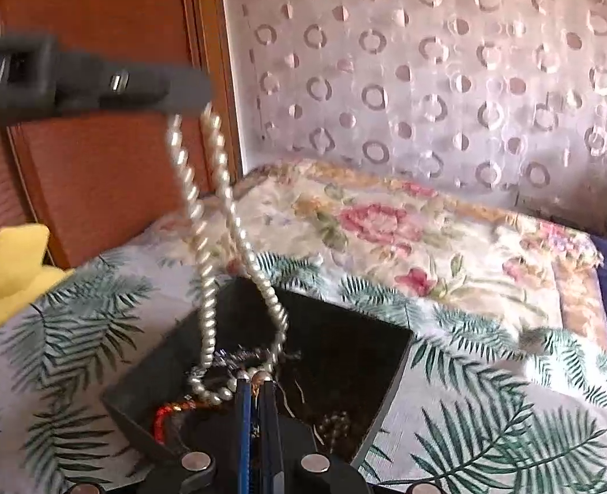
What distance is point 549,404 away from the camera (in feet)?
0.646

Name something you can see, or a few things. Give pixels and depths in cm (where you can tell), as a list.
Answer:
- bed (516, 434): 18.1 cm
- pearl necklace (199, 215)
- black tray (366, 345): 20.4 cm

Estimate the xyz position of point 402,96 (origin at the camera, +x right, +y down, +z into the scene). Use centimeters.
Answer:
(55.3, -83.1, 177.3)

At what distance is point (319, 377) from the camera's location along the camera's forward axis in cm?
22.2

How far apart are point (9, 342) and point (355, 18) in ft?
6.657

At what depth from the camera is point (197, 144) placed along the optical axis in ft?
4.076

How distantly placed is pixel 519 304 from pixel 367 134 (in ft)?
4.809

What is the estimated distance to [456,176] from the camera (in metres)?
1.849

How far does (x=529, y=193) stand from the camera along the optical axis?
1676 millimetres

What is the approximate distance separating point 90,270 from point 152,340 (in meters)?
0.173

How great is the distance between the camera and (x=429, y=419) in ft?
0.653

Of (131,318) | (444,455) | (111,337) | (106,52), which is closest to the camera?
(444,455)

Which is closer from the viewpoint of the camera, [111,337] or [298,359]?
[298,359]

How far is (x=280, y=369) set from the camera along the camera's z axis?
0.227 meters

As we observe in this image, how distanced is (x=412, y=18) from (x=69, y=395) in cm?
202.4

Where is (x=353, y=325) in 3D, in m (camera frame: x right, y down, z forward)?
(0.031, 0.046, 0.207)

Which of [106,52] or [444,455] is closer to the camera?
[444,455]

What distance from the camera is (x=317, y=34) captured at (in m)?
1.778
